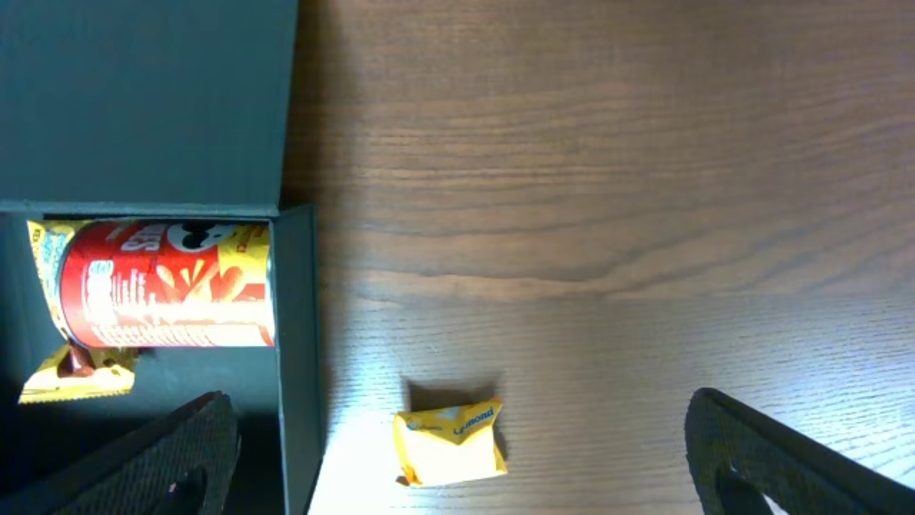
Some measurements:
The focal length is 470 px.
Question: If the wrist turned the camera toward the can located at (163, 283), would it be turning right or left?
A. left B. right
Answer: A.

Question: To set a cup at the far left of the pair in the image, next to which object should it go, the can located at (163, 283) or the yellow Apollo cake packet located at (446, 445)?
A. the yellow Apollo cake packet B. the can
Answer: B.

